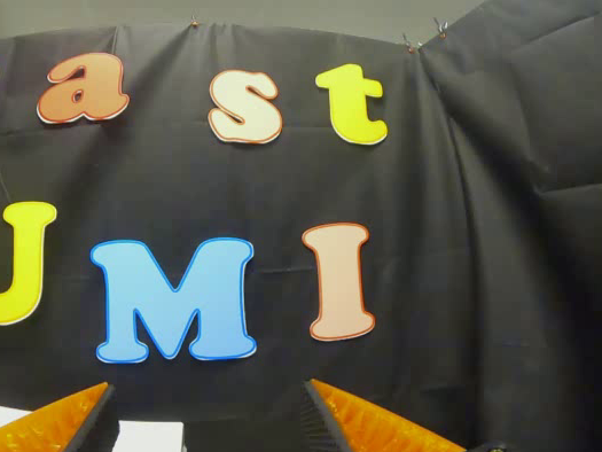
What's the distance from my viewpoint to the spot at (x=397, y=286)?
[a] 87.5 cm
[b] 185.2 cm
[a]
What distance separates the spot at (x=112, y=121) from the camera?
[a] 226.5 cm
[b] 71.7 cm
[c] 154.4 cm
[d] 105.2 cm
[b]
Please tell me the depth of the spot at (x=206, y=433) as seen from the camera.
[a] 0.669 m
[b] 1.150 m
[a]
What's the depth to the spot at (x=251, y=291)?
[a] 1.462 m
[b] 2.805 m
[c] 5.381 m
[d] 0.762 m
[d]
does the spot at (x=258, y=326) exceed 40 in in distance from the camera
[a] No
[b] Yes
[a]
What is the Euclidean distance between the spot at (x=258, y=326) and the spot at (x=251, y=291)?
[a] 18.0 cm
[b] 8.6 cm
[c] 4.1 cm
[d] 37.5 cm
[b]
